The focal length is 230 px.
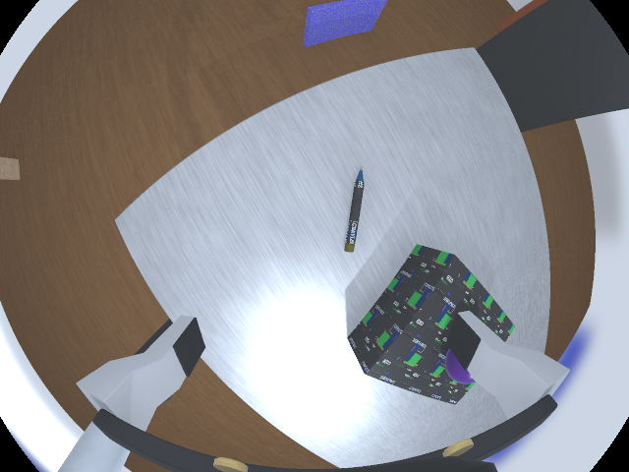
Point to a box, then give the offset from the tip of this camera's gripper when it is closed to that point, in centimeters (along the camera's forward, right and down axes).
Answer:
(423,324), offset (12.6, 10.5, 5.2)

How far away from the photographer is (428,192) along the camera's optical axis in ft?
0.87

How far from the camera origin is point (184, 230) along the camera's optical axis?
0.24 m

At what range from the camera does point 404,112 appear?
251mm

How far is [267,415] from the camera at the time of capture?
10.94 inches

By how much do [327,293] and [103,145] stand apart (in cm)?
166.8

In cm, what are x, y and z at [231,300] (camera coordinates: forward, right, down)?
(25.1, -10.0, 7.7)

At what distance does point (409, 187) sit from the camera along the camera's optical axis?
262 millimetres

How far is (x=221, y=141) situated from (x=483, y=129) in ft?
1.28

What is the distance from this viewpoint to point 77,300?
987 mm

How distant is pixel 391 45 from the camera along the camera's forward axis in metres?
1.07

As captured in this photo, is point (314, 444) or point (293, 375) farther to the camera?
point (314, 444)

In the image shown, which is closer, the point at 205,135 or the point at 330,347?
the point at 330,347

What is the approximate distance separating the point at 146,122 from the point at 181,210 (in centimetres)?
127.8

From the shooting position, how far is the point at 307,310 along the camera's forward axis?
0.865 feet

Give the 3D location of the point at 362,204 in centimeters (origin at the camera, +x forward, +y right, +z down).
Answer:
(25.7, 5.6, -3.7)

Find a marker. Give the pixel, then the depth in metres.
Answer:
[355,212], 0.246 metres

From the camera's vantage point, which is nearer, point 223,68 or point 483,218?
point 483,218

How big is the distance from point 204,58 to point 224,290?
1.45 m
